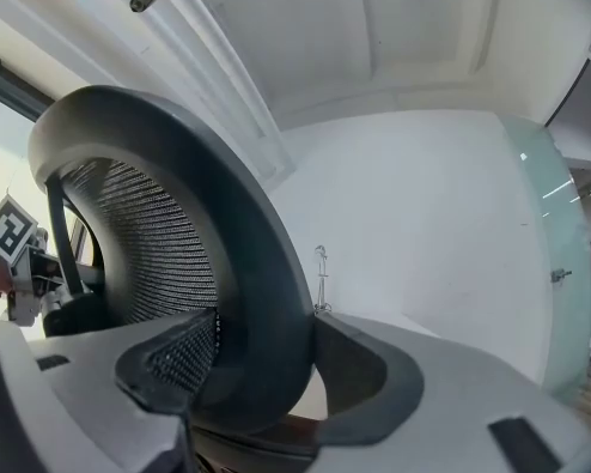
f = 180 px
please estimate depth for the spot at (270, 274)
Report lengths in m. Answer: 0.084 metres
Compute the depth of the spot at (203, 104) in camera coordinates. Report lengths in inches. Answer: 31.3 inches
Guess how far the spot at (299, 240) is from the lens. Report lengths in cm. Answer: 132.9 centimetres
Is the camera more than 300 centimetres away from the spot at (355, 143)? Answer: nope
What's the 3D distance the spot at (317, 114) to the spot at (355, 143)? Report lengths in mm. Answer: 706 millimetres
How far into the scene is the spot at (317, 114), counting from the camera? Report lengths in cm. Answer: 174.6 centimetres
